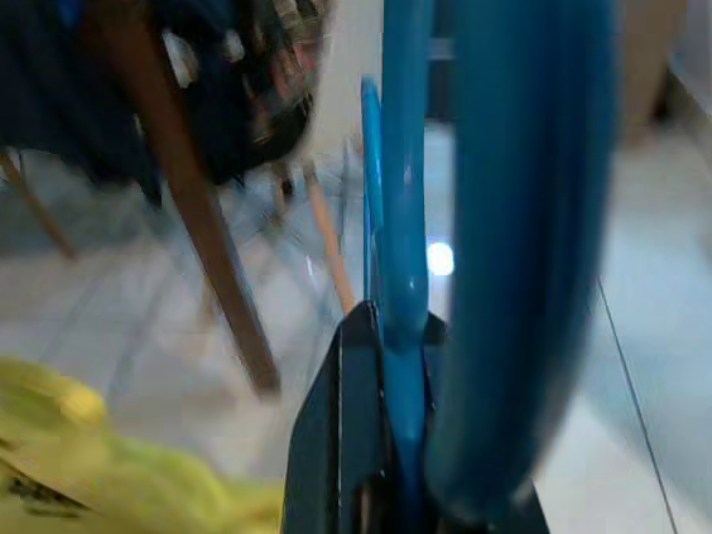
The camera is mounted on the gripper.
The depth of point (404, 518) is 2.7 in.
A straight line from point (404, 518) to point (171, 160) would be 23.7 in long.
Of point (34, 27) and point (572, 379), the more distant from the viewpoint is point (34, 27).
